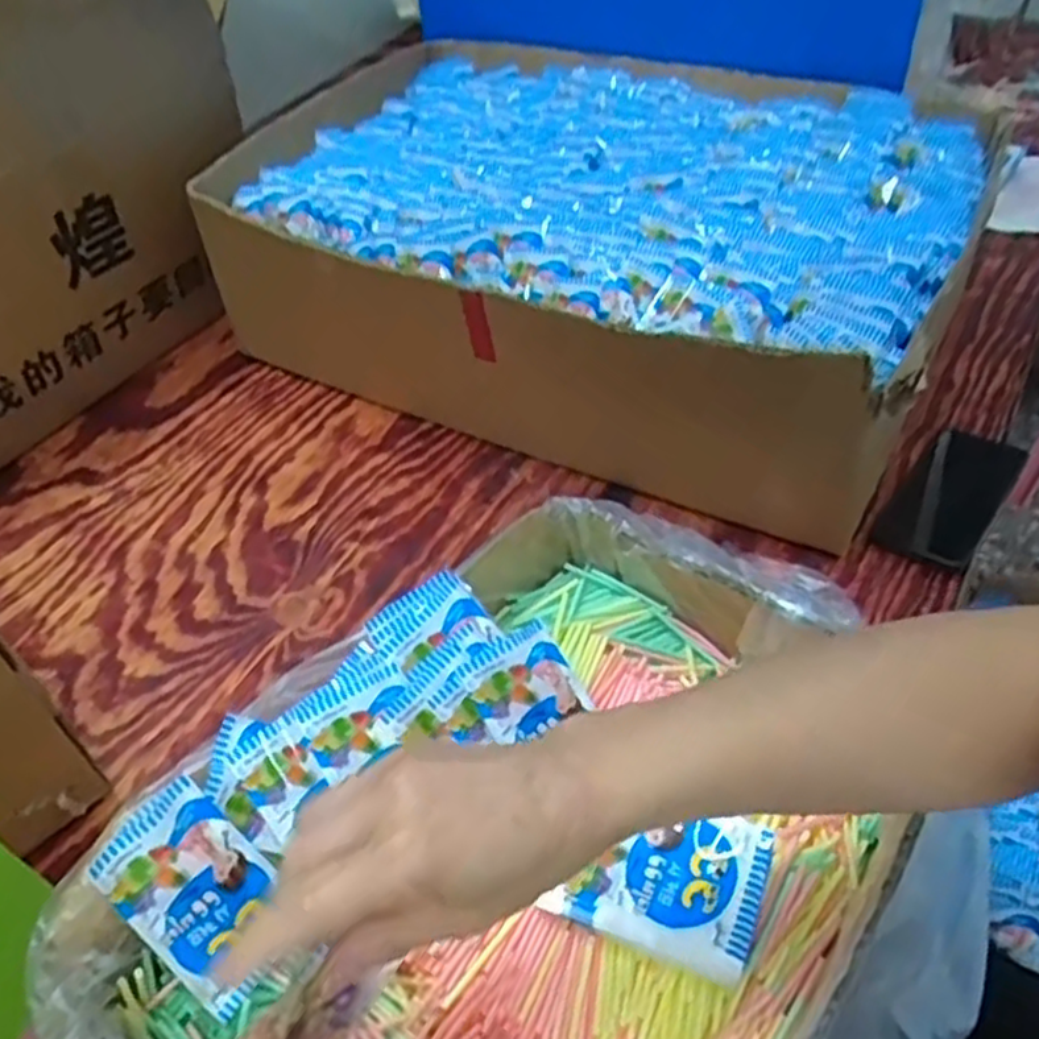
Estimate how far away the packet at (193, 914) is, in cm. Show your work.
Endpoints: (119, 823), (260, 979)
Physical size ≈ 10.3 cm
Apparent size = √((260 - 119)² + (979 - 823)²) = 210 px
Focal length ≈ 890 px
Depth = focal length · physical size / apparent size = 890 · 10.3 / 210 = 43.7 cm
